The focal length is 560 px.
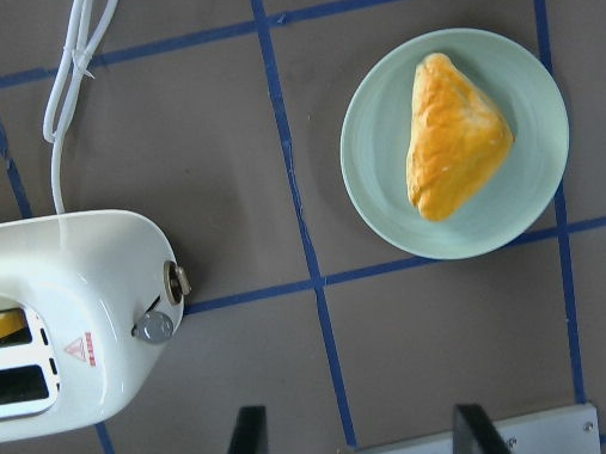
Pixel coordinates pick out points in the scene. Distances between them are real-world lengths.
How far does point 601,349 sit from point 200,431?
1.347 ft

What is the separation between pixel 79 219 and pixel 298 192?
0.623ft

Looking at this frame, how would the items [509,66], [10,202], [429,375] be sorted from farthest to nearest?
[429,375]
[10,202]
[509,66]

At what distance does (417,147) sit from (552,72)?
14.4 cm

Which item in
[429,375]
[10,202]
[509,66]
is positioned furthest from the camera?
[429,375]

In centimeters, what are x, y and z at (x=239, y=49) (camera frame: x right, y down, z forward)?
(-5.4, -15.2, 48.0)

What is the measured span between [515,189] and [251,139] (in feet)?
0.792

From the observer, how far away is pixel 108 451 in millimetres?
566

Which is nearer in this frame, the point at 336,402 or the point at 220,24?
the point at 220,24

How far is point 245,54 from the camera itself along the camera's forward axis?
0.481 m

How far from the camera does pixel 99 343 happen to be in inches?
14.40

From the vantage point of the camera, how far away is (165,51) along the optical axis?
1.576ft

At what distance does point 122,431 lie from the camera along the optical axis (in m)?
0.561

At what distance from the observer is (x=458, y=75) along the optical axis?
17.75 inches

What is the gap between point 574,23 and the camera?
0.475m

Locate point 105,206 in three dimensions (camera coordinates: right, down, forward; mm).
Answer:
(-179, -19, 511)

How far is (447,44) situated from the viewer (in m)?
0.463

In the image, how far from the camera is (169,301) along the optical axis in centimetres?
46.8

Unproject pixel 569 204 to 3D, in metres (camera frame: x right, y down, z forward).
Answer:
(0.248, -0.021, 0.511)

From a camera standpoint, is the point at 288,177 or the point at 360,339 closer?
the point at 288,177

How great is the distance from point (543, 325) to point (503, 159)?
181 millimetres

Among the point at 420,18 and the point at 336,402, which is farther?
the point at 336,402

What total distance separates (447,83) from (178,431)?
1.377ft
